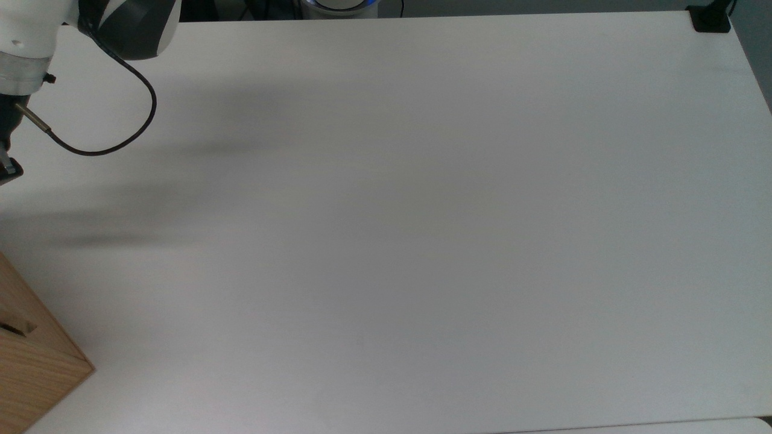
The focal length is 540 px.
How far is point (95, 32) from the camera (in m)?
0.588
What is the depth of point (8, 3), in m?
0.482
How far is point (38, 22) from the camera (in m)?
0.505
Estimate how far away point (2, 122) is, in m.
0.564
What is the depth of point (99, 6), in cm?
56.6
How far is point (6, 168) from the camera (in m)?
0.588
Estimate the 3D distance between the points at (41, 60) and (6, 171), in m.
0.136
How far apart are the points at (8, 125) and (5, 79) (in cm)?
6.6
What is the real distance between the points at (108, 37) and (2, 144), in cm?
16.5
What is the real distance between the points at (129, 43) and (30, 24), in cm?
10.0
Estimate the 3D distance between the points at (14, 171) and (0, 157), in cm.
1.9
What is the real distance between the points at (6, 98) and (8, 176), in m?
0.088
